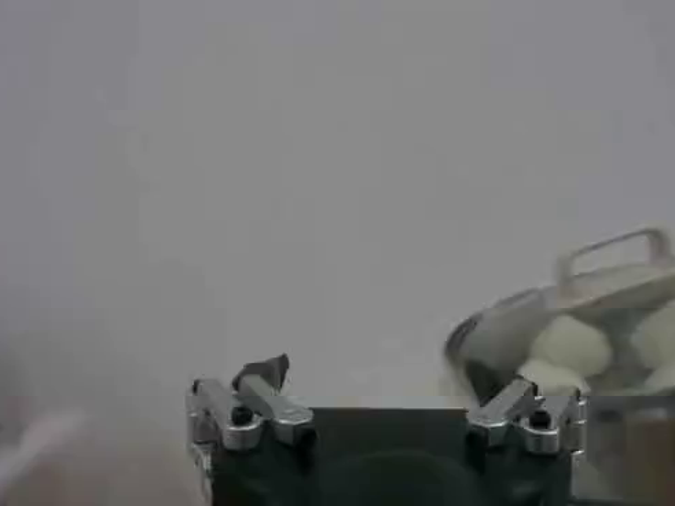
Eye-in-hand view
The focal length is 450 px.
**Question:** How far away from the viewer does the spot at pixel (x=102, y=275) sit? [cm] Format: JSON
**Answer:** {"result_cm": 70.2}

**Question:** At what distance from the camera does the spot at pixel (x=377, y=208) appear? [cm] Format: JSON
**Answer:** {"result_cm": 68.9}

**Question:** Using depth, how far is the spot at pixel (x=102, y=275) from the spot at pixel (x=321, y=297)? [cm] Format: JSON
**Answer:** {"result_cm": 33.4}

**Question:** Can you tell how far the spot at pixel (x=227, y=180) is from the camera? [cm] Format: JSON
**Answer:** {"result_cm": 68.3}

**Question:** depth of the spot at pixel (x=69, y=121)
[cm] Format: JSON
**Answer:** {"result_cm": 68.0}

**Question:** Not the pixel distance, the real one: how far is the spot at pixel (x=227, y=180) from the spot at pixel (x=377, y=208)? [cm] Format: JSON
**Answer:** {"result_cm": 22.8}

